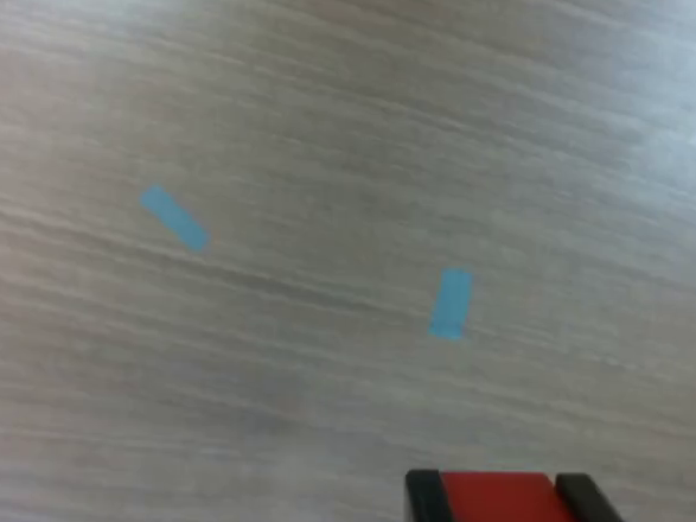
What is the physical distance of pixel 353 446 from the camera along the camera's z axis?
9.72 inches

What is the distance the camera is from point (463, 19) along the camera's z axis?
8.67 inches

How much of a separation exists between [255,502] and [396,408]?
5.8 centimetres

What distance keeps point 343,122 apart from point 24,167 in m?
0.097

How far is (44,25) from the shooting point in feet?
0.696

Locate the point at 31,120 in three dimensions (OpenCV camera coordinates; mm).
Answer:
(-93, -42, 217)

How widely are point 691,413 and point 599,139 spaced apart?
10.2 cm

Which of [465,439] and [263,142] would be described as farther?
[465,439]

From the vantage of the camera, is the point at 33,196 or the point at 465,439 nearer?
the point at 33,196

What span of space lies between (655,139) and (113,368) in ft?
0.617

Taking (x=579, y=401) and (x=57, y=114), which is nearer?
(x=57, y=114)

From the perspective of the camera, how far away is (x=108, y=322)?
9.12 inches

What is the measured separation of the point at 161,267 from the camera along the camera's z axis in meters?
0.229

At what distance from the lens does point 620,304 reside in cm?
24.3

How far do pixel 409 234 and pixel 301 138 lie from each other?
46 millimetres

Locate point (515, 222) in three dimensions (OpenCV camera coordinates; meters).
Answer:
(0.054, -0.012, 0.234)

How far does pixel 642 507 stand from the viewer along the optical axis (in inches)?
10.22

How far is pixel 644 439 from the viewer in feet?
0.834

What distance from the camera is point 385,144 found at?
22.6cm

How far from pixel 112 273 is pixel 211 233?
0.034 m

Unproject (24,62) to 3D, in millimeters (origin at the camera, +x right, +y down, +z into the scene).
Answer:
(-94, -58, 214)
